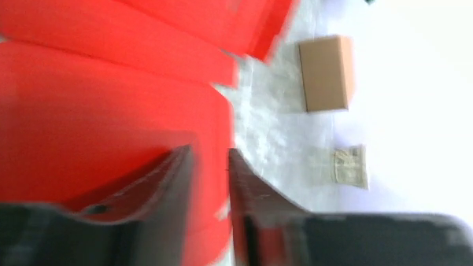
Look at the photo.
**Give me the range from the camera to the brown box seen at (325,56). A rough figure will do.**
Estimated at 38 centimeters.

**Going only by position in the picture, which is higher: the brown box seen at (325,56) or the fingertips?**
The brown box seen at (325,56) is higher in the picture.

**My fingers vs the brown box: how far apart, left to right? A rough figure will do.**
For the brown box: 13 centimeters to the right.

